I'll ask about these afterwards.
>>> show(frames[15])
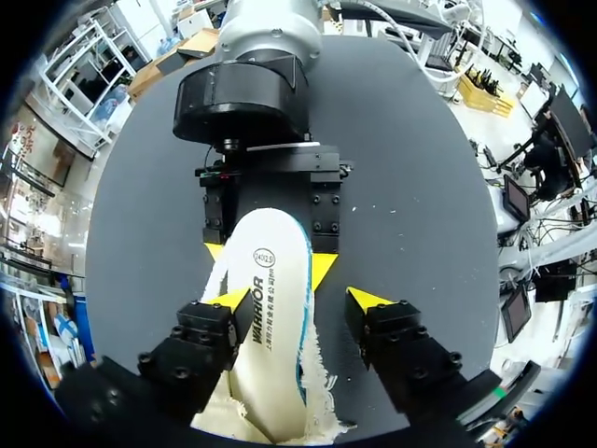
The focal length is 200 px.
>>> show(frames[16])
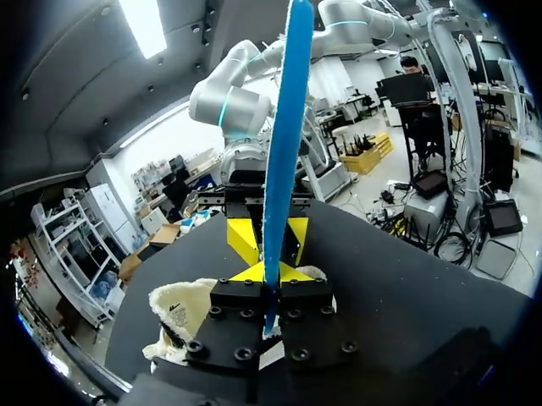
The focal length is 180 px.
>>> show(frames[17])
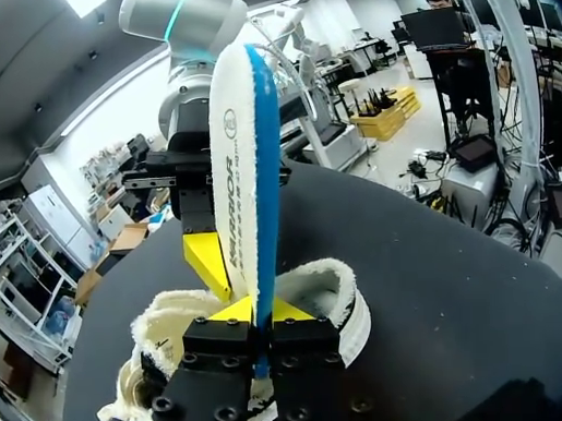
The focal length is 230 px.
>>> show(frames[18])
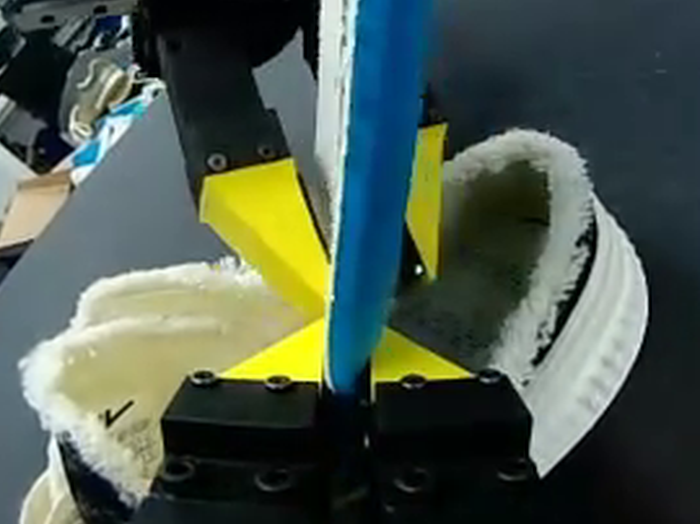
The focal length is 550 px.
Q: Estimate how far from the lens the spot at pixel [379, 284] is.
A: 8.4 centimetres
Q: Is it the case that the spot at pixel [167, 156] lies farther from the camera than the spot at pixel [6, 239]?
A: no
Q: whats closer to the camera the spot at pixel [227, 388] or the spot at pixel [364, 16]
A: the spot at pixel [364, 16]
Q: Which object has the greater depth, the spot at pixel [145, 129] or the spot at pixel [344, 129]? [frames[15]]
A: the spot at pixel [145, 129]
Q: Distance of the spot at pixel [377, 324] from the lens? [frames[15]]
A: 7.4 centimetres
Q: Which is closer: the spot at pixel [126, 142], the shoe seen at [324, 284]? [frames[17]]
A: the shoe seen at [324, 284]
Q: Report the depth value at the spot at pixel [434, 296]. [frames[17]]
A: 14.2 centimetres
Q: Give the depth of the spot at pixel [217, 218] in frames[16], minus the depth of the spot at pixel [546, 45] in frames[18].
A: 38.7 centimetres
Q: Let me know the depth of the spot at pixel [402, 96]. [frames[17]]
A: 199.8 centimetres
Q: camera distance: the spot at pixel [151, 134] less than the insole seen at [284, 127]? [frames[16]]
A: no
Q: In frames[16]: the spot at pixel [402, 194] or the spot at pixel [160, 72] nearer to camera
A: the spot at pixel [402, 194]
